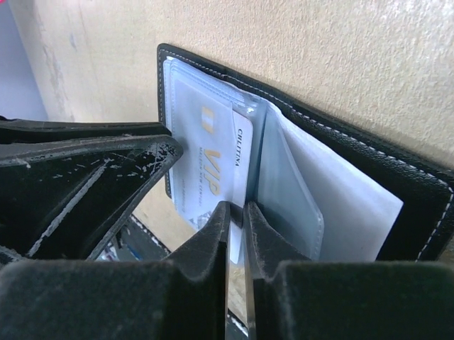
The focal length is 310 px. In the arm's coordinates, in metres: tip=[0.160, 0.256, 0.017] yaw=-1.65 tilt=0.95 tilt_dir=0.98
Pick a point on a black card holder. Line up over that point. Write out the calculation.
Black card holder: at (436, 191)
Where the gripper would land: (245, 202)
Error right in the image ≈ 0.076 m
Error up in the image ≈ 0.041 m
Image right, in the arm's axes = (cos(yaw), sin(yaw)) = (cos(-1.65), sin(-1.65)) = (-0.079, -0.997)
Image up, in the arm's axes = (-sin(yaw), cos(yaw)) = (0.997, -0.079)
Move = error right * image right + error up * image up = 0.076 * (-0.079, -0.997) + 0.041 * (0.997, -0.079) = (0.035, -0.079) m
New position = tip + move = (0.160, 0.256) + (0.035, -0.079) = (0.195, 0.177) m
Distance to move = sqrt(0.035^2 + (-0.079)^2) = 0.086 m
Lined up already (within 0.02 m)? 0.086 >= 0.02, so no
